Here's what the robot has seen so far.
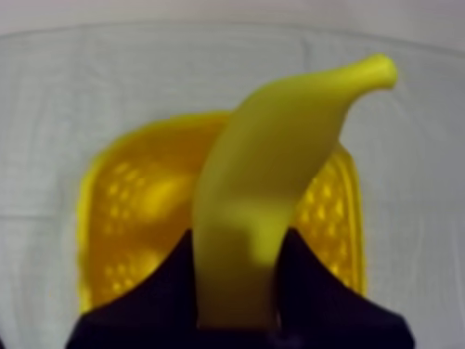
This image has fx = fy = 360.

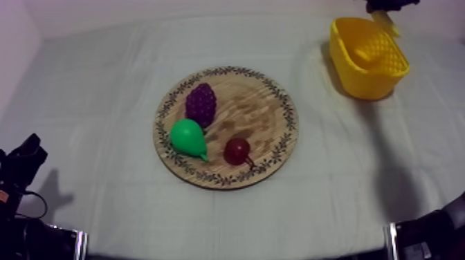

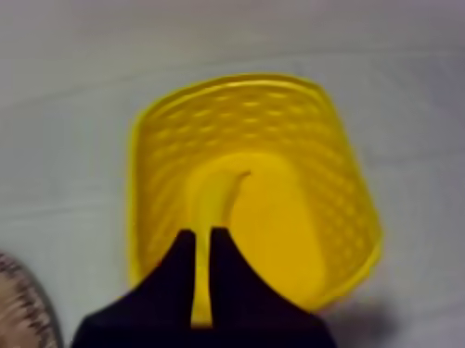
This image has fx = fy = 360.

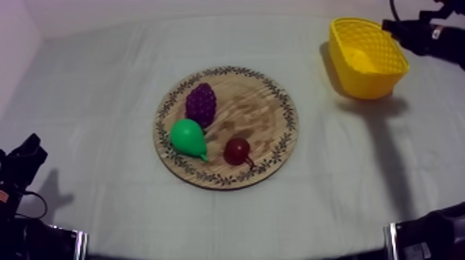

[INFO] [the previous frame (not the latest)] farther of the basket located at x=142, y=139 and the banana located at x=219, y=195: The banana
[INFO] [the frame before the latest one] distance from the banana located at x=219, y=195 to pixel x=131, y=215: 13.7 centimeters
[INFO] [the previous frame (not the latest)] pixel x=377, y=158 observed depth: 38.6 centimeters
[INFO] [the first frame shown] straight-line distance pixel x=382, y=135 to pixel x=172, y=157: 21.9 centimeters
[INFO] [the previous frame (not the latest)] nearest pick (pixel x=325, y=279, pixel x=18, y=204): Pixel x=325, y=279
